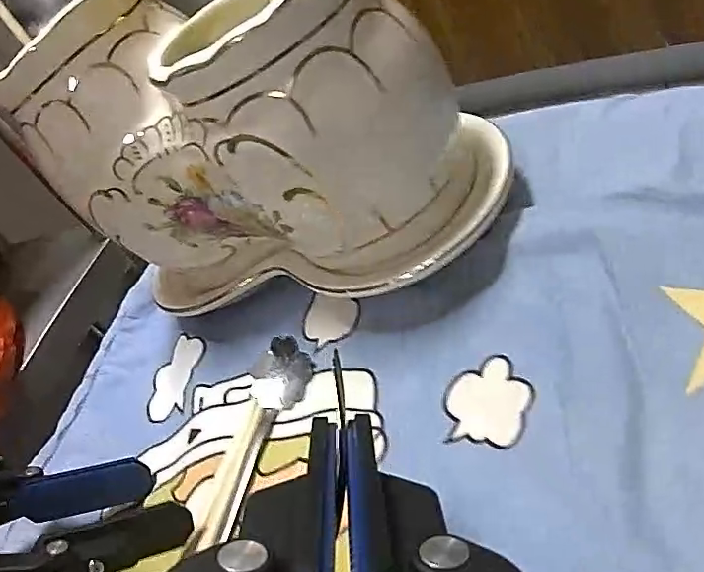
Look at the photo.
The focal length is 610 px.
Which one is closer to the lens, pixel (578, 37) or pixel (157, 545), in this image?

pixel (157, 545)

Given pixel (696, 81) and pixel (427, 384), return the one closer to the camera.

pixel (427, 384)

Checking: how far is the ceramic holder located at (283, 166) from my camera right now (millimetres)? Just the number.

179

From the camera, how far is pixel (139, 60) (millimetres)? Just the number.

202

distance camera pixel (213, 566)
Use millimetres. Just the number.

76

